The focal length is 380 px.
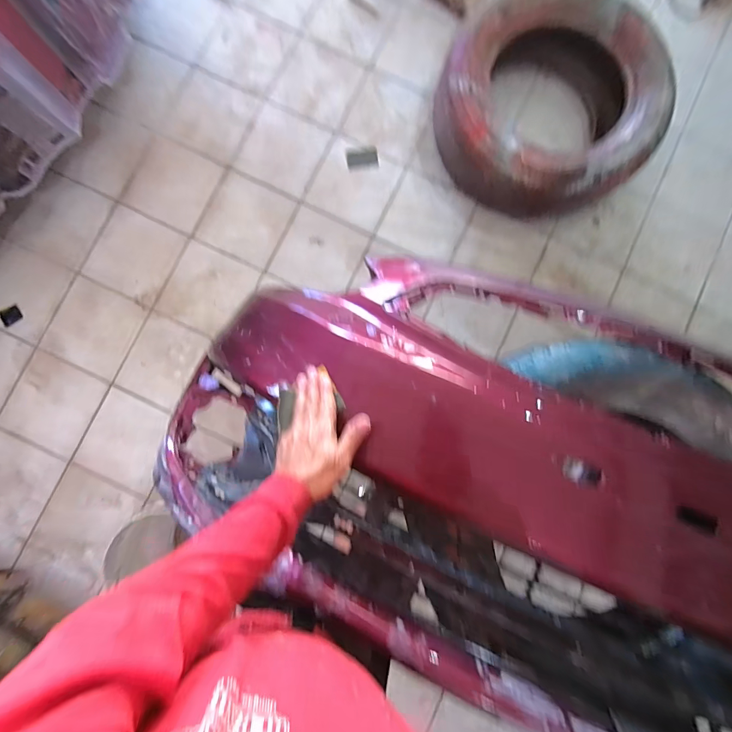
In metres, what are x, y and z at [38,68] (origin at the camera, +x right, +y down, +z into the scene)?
(-0.881, -0.801, 0.948)

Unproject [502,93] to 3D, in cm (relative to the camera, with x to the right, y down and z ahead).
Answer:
(50.9, -102.8, 140.6)

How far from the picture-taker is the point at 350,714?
12.44 inches

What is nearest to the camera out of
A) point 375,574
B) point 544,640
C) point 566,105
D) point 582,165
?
point 544,640

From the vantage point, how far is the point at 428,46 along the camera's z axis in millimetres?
1461

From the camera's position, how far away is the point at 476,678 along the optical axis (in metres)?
0.473

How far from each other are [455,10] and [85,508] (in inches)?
89.00

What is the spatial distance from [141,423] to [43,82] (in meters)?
1.033

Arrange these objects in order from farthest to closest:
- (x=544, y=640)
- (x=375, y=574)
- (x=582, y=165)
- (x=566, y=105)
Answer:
(x=566, y=105) > (x=582, y=165) > (x=375, y=574) > (x=544, y=640)

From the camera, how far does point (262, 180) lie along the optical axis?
1.333m

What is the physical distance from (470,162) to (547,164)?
0.758 feet

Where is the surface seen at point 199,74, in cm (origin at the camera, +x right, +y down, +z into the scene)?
(-61.7, -107.8, 132.8)

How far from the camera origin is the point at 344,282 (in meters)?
1.326

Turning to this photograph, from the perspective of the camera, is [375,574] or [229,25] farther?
[229,25]

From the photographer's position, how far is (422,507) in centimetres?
53.7

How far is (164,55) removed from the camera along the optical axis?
1.309m

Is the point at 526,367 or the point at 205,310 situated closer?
the point at 526,367

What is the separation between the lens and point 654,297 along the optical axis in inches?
53.74

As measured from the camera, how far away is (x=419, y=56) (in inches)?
58.28

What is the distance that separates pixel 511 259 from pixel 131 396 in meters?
1.457

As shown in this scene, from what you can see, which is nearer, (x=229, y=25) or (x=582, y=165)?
(x=582, y=165)

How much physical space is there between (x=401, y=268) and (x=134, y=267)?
0.956m

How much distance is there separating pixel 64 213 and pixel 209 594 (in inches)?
58.92
